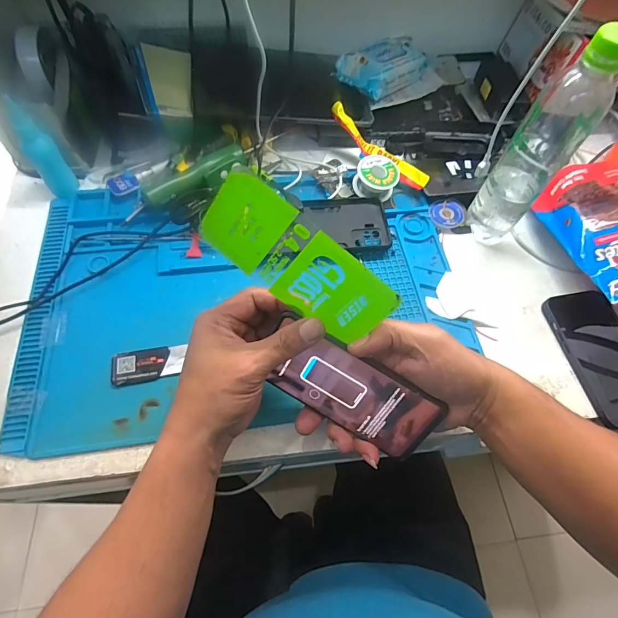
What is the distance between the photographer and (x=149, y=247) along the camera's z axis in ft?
1.463

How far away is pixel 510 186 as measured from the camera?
0.461 meters

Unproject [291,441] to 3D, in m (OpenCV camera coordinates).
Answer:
(-0.017, 0.127, 0.362)

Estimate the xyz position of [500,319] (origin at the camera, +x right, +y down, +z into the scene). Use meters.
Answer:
(0.222, 0.012, 0.437)

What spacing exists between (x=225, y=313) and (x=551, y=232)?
0.416 metres

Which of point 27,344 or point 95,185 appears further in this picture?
point 95,185

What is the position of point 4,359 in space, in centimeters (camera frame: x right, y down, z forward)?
(-30.9, 5.1, 38.3)

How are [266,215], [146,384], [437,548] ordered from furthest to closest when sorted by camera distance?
1. [437,548]
2. [146,384]
3. [266,215]

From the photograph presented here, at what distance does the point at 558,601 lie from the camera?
35.52 inches

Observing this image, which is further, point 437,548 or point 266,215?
point 437,548

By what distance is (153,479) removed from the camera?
10.87 inches

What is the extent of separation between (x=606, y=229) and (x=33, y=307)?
2.141 ft

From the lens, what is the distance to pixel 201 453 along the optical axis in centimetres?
28.6

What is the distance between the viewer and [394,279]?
0.452m

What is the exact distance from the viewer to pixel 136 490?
282 mm

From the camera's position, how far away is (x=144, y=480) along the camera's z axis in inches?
11.02

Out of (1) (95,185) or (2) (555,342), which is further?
(1) (95,185)

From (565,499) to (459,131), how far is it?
1.598 feet

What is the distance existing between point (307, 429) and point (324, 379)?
0.048 meters

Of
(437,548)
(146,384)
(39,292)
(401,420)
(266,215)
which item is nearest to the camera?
(266,215)

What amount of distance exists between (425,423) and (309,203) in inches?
11.82

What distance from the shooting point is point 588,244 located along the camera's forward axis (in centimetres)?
44.1

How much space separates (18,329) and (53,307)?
4.0 cm
